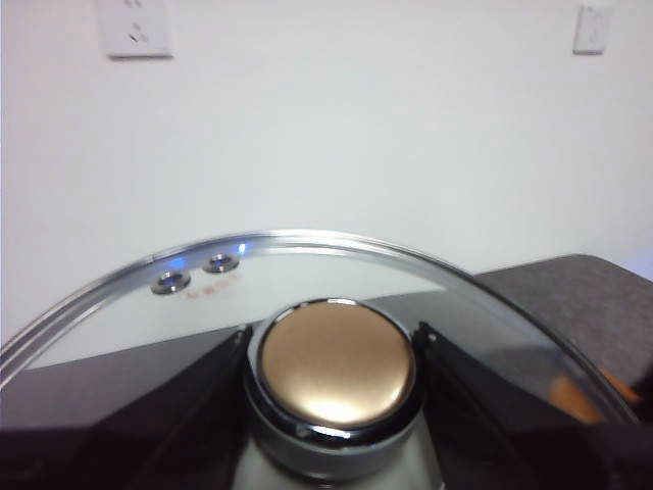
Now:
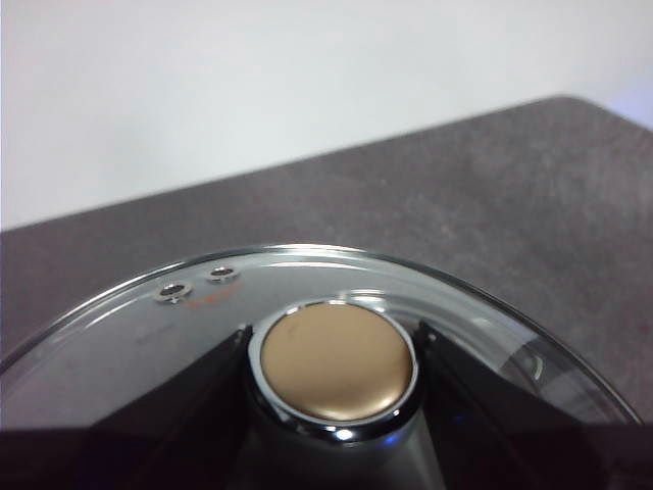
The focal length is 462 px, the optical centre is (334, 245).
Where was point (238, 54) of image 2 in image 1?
[303, 219]
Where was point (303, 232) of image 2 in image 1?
hidden
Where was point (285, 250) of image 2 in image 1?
moved
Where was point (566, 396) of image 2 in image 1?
hidden
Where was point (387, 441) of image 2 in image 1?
moved
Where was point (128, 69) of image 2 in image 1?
[220, 229]
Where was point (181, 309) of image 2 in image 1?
moved
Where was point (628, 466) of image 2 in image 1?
on the gripper
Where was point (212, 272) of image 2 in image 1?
moved
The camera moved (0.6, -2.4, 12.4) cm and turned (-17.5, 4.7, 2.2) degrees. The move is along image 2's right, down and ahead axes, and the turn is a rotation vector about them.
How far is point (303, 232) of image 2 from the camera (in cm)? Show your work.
Match in image 1: hidden, so can't triangulate
Depth ≈ 66.0 cm
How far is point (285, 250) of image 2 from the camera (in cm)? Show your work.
Match in image 1: it moved, so can't triangulate
Depth ≈ 21.6 cm
